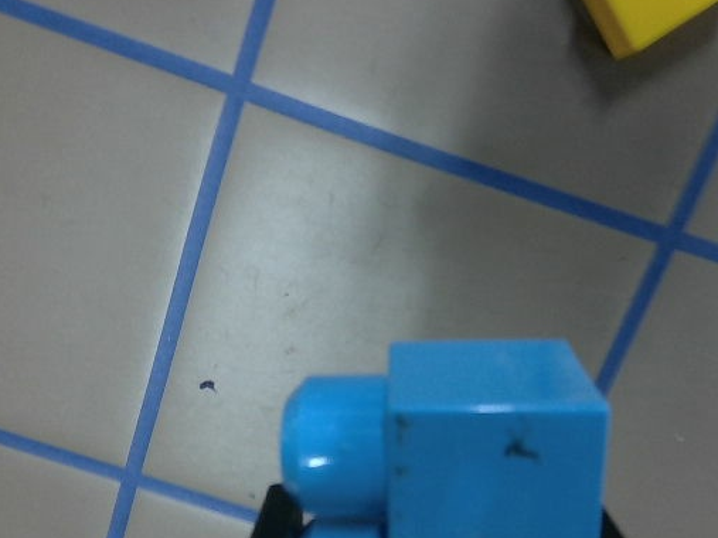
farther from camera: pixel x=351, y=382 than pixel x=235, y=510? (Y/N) N.
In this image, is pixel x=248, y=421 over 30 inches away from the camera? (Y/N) N.
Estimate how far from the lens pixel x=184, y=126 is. Pixel x=184, y=126 sits about 15.0 inches away.
